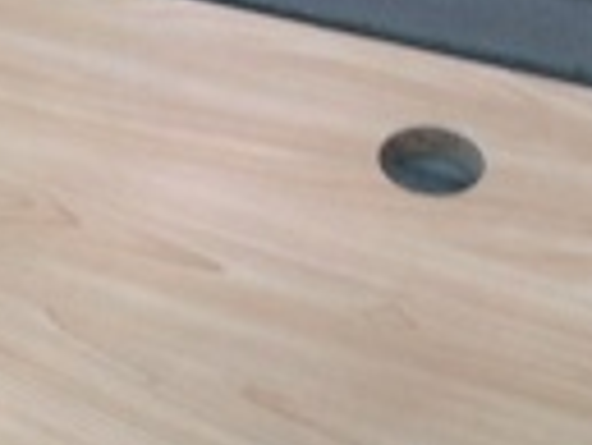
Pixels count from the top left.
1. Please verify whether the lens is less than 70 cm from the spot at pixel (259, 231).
Yep
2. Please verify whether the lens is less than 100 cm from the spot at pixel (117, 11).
Yep
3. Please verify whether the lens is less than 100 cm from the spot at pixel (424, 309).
Yep
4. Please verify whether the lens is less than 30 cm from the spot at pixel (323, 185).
Nope
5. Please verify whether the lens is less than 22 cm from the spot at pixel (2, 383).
Nope
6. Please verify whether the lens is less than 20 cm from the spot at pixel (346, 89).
Nope
